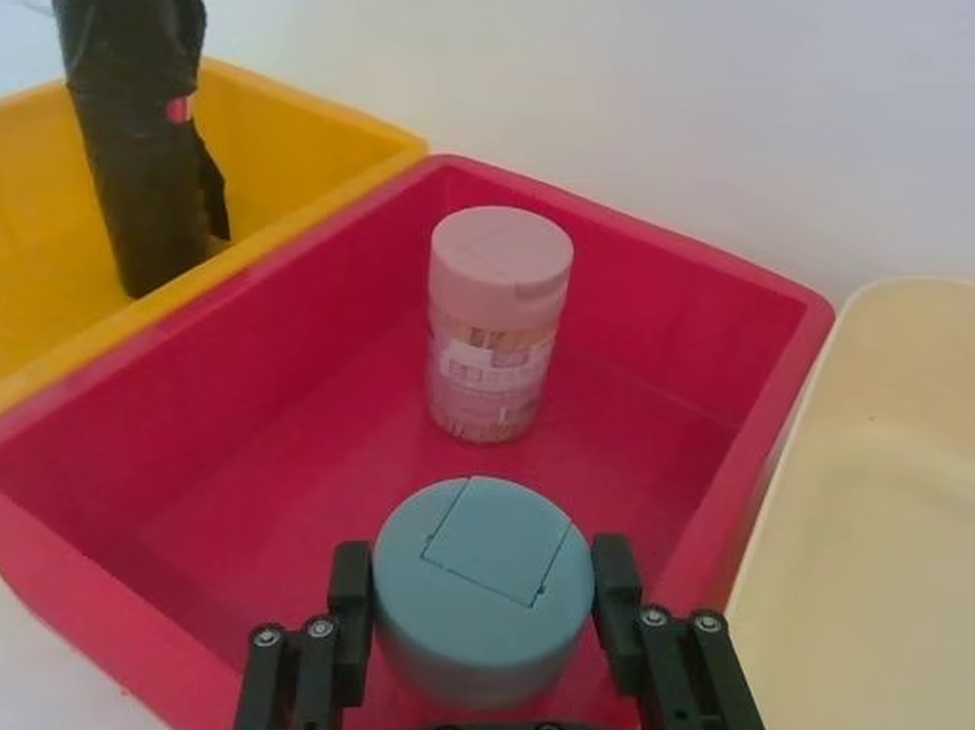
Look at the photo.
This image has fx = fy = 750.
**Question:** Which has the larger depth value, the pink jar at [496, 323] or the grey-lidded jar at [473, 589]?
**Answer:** the pink jar

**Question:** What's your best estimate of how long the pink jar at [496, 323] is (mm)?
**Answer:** 89 millimetres

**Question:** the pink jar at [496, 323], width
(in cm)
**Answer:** 4.6 centimetres

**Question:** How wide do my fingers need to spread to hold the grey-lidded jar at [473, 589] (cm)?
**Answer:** 4.8 centimetres

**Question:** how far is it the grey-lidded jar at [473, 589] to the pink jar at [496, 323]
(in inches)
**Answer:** 4.4 inches

